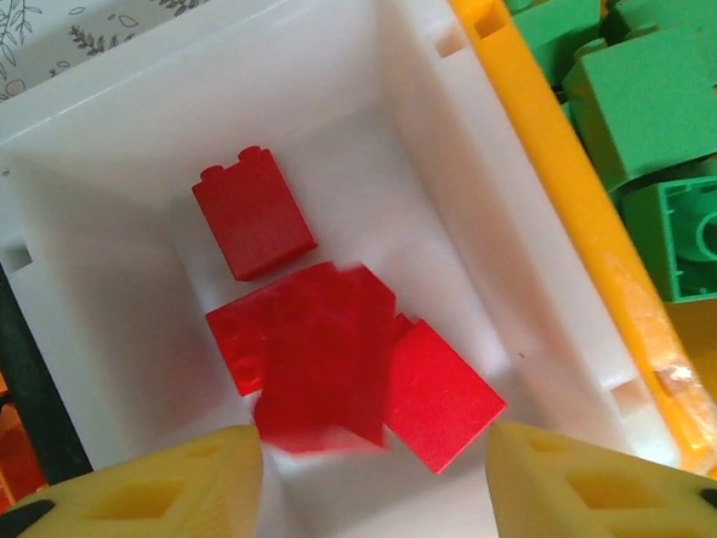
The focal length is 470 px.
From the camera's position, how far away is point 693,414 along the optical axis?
0.323 ft

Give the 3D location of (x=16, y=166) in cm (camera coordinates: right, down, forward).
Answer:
(-8.2, -2.4, 11.4)

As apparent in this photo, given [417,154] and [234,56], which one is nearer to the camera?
[234,56]

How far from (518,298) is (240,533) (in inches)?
3.47

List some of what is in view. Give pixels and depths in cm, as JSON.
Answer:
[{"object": "white bin", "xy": [120, 284], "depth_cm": 14.3}, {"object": "blurry red brick", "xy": [319, 368], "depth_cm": 14.8}]

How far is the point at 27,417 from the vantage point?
4.30 inches

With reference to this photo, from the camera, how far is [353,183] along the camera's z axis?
0.184 meters

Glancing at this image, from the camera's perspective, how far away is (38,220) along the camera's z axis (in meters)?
0.114

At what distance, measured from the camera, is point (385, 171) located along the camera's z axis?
0.183 m

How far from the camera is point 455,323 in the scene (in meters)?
0.179

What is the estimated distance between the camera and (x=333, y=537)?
17.9 cm

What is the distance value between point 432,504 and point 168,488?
0.132 meters

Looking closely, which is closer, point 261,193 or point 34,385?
point 34,385

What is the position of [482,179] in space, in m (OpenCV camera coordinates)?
(0.029, -0.021, 0.109)

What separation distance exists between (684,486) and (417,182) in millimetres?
136

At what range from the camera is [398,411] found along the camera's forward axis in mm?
147

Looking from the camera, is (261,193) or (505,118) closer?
(505,118)

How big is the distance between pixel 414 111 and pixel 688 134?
0.076m
